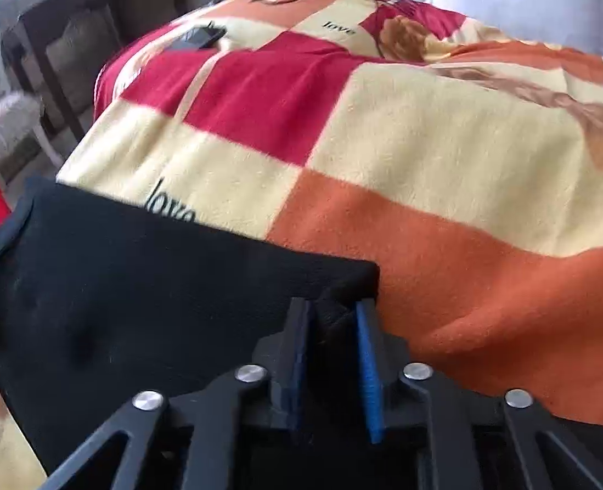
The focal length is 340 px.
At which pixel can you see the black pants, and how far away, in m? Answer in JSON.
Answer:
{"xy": [130, 295], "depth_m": 0.145}

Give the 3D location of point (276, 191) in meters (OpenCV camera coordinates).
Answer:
(-0.013, -0.028, 0.179)

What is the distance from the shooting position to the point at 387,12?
47.8cm

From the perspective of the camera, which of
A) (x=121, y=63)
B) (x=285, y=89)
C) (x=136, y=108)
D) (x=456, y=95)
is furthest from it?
(x=121, y=63)

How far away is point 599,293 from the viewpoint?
0.09 m

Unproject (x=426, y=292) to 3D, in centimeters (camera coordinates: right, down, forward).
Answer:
(5.1, 2.0, 13.1)

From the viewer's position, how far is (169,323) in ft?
0.44

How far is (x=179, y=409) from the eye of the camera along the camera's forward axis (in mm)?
71

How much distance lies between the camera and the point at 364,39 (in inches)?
17.25

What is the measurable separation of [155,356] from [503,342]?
0.447 feet

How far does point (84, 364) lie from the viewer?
0.429 ft

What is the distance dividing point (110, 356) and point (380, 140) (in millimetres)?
168

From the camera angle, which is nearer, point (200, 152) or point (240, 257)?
point (240, 257)

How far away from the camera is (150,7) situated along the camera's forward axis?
1515mm

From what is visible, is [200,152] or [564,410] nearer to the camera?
[564,410]

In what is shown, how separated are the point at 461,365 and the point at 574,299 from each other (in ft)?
0.17

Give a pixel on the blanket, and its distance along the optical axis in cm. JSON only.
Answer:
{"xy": [487, 174], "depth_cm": 13.4}

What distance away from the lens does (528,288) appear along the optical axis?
10.7 centimetres

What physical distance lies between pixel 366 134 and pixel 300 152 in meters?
0.04
